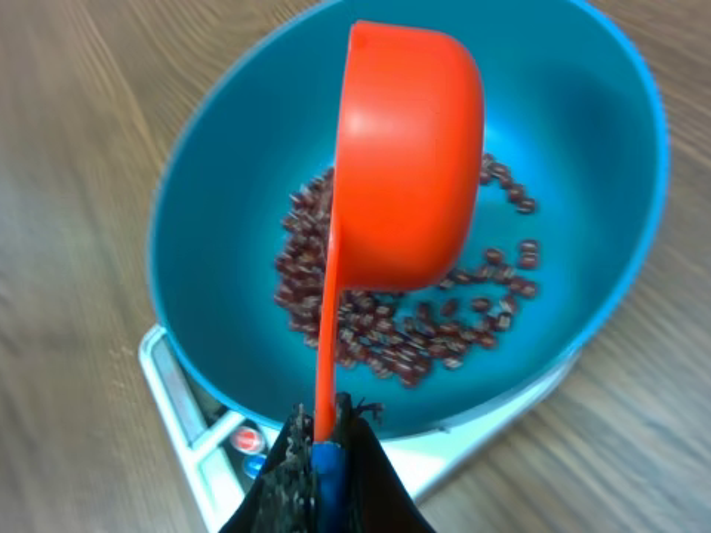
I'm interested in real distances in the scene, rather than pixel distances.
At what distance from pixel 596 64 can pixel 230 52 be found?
306mm

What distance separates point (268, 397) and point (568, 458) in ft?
0.404

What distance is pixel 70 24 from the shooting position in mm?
500

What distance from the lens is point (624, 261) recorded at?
0.118m

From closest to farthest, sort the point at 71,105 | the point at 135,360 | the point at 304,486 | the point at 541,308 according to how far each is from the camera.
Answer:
the point at 304,486, the point at 541,308, the point at 135,360, the point at 71,105

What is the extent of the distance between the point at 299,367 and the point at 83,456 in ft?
0.566

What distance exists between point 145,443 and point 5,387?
136mm

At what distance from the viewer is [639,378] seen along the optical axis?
193mm

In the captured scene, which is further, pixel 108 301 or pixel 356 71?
pixel 108 301

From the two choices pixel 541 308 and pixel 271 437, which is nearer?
pixel 541 308

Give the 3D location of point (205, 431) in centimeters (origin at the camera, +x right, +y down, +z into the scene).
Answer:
(-7.3, 8.1, 23.2)

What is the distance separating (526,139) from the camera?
19.6 centimetres

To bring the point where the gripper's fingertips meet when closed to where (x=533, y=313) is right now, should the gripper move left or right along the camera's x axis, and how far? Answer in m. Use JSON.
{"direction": "right", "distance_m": 0.067}

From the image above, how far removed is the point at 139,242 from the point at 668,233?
30.7cm

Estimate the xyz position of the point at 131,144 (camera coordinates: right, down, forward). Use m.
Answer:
(-0.178, -0.097, 0.375)

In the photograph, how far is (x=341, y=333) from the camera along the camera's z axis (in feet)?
0.636

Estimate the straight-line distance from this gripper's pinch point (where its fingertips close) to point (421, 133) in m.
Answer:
0.065

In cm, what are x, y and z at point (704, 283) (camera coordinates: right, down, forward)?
(14.2, 0.7, 19.9)

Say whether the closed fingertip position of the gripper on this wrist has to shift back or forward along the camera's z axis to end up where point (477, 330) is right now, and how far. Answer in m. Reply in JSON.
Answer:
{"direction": "forward", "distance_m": 0.084}

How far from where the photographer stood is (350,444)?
0.079 meters

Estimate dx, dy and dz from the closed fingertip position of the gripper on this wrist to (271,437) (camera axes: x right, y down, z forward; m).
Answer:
(-0.035, 0.043, 0.121)

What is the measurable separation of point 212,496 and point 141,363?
0.331 ft

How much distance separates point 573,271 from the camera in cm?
17.0

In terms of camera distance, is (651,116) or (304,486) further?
(651,116)

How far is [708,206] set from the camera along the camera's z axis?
0.210 metres

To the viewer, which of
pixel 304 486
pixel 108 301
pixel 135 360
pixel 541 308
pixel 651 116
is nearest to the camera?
pixel 304 486

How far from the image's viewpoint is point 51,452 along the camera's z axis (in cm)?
28.1
